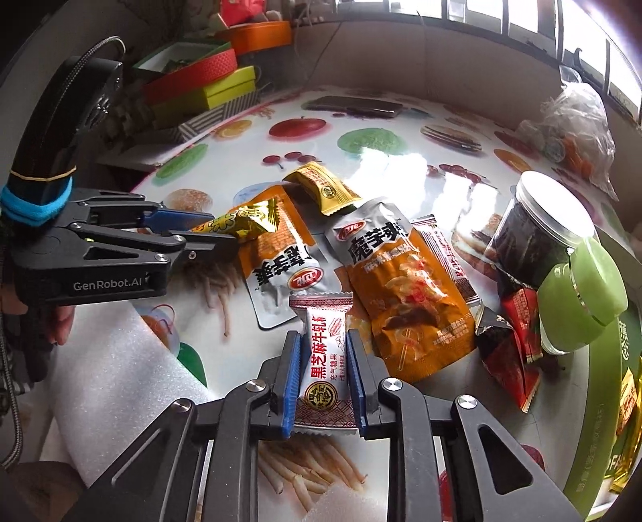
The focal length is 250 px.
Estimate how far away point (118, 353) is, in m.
0.127
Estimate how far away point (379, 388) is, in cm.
7.7
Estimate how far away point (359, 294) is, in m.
0.143
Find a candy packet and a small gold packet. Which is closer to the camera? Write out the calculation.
Candy packet: pixel (284, 263), depth ~ 15.8 cm
Small gold packet: pixel (326, 189), depth ~ 18.3 cm
Comparison: 15.8 < 18.3
Closer to the camera: candy packet
